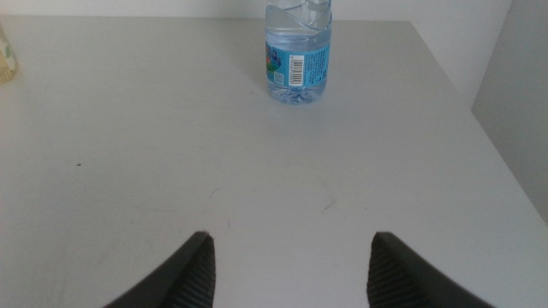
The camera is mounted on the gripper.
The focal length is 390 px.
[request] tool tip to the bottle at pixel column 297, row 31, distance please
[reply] It's 286 mm.
